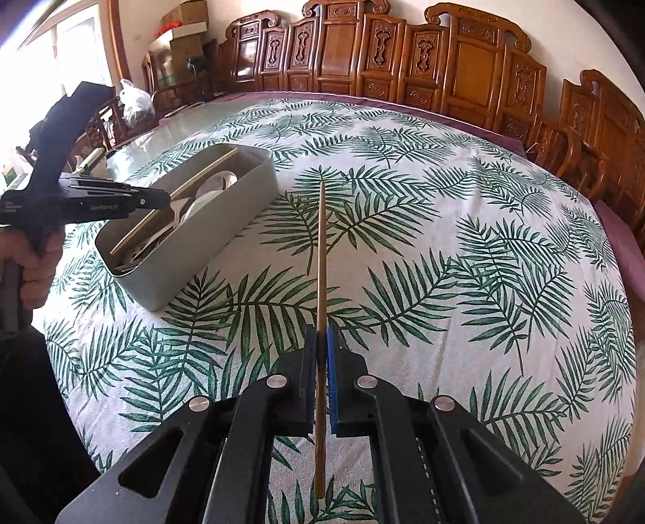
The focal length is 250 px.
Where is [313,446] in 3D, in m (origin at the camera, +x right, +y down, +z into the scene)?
(-0.005, 0.108, 0.126)

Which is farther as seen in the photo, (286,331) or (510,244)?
(510,244)

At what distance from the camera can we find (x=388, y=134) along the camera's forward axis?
0.40 metres

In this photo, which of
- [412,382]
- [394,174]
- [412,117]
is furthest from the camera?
[412,117]

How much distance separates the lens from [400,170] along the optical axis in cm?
31.3

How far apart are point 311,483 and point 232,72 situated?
6.806 feet

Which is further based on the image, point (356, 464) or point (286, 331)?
point (286, 331)

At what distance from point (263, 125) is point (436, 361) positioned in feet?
1.75

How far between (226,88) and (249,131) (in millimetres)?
1548

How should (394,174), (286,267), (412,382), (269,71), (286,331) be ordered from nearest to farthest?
(412,382)
(286,331)
(286,267)
(394,174)
(269,71)

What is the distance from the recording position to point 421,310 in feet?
0.60

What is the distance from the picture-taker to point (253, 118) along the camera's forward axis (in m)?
0.50

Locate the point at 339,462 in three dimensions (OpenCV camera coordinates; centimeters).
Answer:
(1.1, 11.6, 11.9)

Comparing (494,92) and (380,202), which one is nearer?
(380,202)

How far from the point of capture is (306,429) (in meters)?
0.06

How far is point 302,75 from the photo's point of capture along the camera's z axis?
1103mm

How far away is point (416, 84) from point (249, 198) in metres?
1.15

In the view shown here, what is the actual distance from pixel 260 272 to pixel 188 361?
98 mm

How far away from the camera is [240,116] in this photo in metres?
0.53

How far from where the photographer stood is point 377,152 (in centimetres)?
34.8

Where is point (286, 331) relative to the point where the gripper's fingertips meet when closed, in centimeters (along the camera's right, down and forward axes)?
(-2.7, 0.7, 4.8)

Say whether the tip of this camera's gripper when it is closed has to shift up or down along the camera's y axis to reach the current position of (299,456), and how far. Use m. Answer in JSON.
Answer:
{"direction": "down", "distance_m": 0.077}

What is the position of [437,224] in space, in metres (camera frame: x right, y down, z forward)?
(0.124, -0.051, 0.242)

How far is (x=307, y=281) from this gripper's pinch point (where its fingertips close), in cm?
8.2

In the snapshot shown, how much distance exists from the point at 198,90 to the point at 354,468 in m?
2.07

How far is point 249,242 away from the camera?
236mm

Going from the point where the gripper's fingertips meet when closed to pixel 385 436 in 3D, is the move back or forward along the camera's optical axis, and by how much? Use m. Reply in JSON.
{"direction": "back", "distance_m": 0.078}
